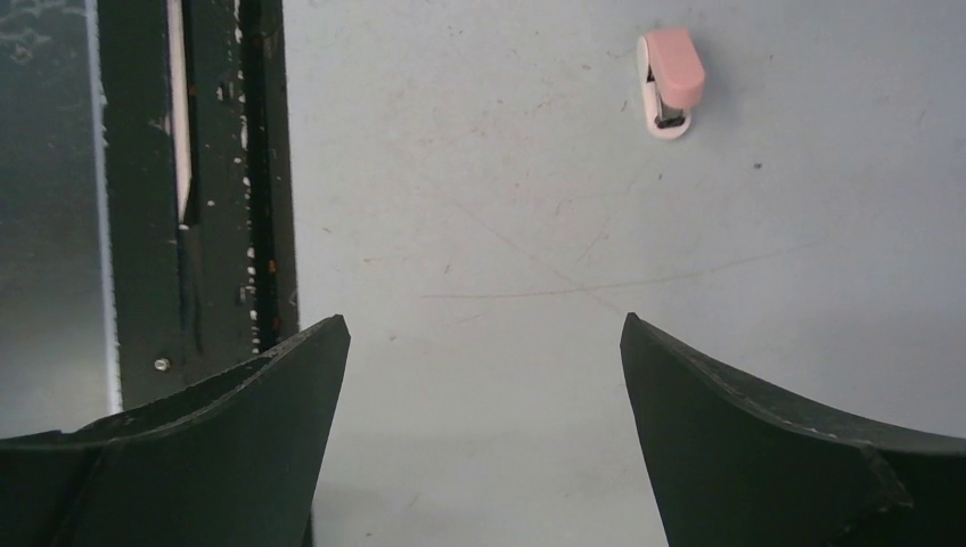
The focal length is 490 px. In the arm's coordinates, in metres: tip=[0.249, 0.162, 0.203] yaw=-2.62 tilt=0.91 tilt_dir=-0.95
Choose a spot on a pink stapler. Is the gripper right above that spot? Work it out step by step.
Pink stapler: pixel (669, 63)
Going straight down, the gripper lands at: (519, 302)
Gap right in the image ≈ 0.089 m
Gap up in the image ≈ 0.140 m
Image right, in the arm's axes = (cos(yaw), sin(yaw)) = (cos(-2.62), sin(-2.62)) = (-0.867, -0.498)
Image up, in the arm's axes = (-sin(yaw), cos(yaw)) = (0.498, -0.867)
Move = gap right × image right + gap up × image up = 0.089 × (-0.867, -0.498) + 0.140 × (0.498, -0.867) = (-0.007, -0.166) m
Target = tip + move = (0.249, 0.162) + (-0.007, -0.166) = (0.242, -0.004) m
Distance to move = √((-0.007)² + (-0.166)²) = 0.166 m
Lined up (within 0.02 m)? 0.166 ≥ 0.02, so no
